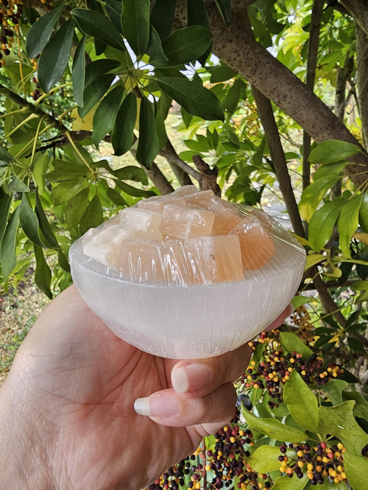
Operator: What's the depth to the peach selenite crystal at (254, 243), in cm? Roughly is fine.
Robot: roughly 23 centimeters
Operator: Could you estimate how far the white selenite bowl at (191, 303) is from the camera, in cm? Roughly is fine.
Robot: roughly 21 centimeters
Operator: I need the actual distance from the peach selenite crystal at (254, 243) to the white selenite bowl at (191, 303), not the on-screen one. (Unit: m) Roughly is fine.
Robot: roughly 0.04 meters
